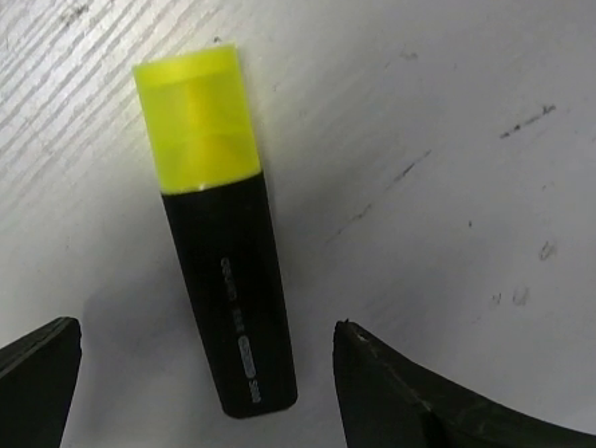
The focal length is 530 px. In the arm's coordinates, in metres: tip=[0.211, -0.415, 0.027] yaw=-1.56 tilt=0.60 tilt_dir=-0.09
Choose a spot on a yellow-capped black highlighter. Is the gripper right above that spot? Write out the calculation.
Yellow-capped black highlighter: pixel (217, 232)
Going straight down, the gripper lands at: (204, 331)
Gap right in the picture: about 0.004 m
Gap up in the picture: about 0.030 m
Picture right, in the arm's axes = (cos(yaw), sin(yaw)) = (cos(-1.56), sin(-1.56)) = (0.011, -1.000)
Picture up, in the arm's axes = (-sin(yaw), cos(yaw)) = (1.000, 0.011)
Move = gap right * picture right + gap up * picture up = 0.004 * (0.011, -1.000) + 0.030 * (1.000, 0.011) = (0.030, -0.004) m
Target = tip + move = (0.211, -0.415) + (0.030, -0.004) = (0.241, -0.419) m
Length of the move = sqrt(0.030^2 + (-0.004)^2) = 0.030 m
Lined up (within 0.02 m)? 0.030 >= 0.02, so no
